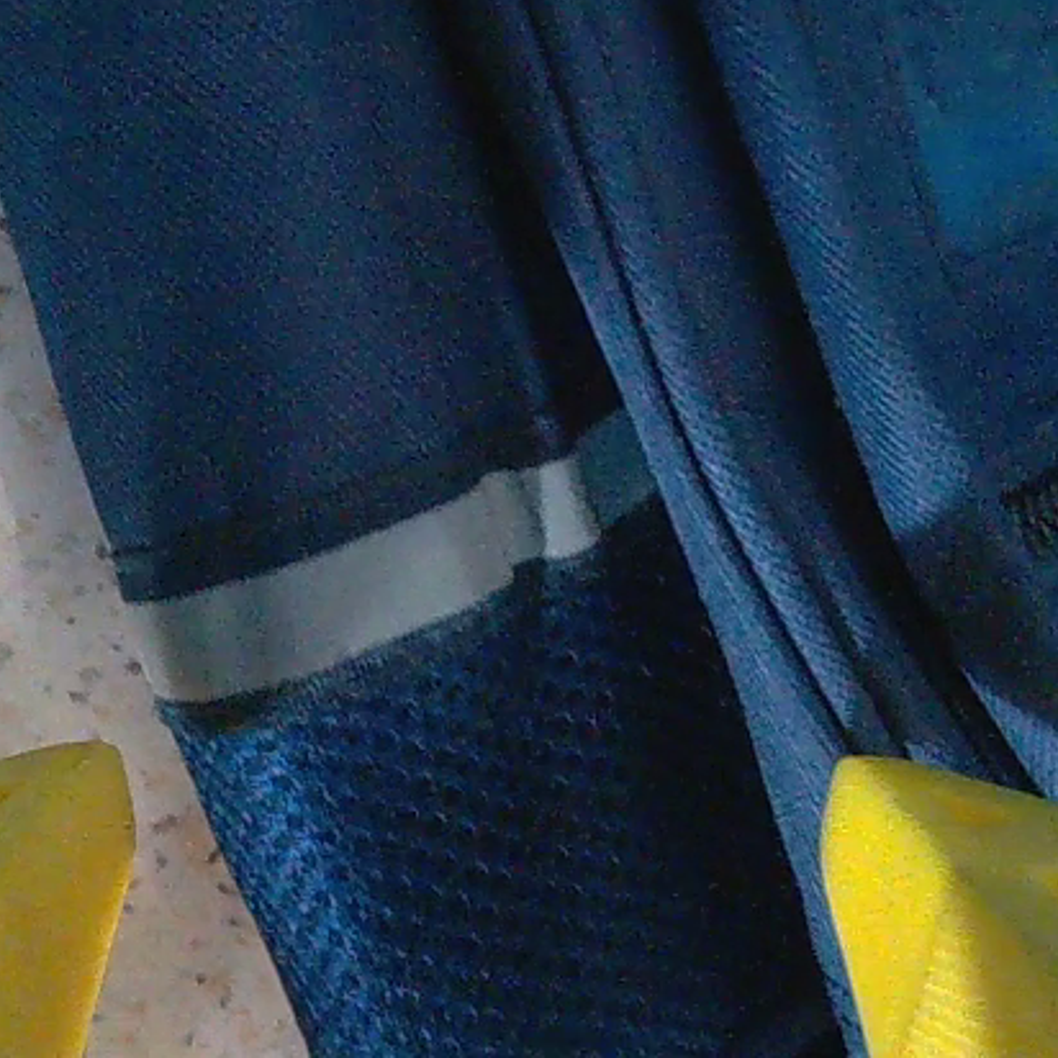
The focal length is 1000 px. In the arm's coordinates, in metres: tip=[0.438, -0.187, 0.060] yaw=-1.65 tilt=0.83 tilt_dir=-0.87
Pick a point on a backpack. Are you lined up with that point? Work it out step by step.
Backpack: at (658, 301)
Where the gripper would land if lowered vertically: (425, 788)
Error right in the picture ≈ 0.013 m
Error up in the picture ≈ 0.048 m
Picture right, in the arm's axes = (cos(yaw), sin(yaw)) = (cos(-1.65), sin(-1.65)) = (-0.079, -0.997)
Picture up, in the arm's axes = (-sin(yaw), cos(yaw)) = (0.997, -0.079)
Move = error right · picture right + error up · picture up = 0.013 · (-0.079, -0.997) + 0.048 · (0.997, -0.079) = (0.047, -0.017) m
Goal = tip + move = (0.438, -0.187) + (0.047, -0.017) = (0.485, -0.204) m
Distance to move = √(0.047² + (-0.017)²) = 0.050 m
Lined up (within 0.02 m)? 0.050 ≥ 0.02, so no
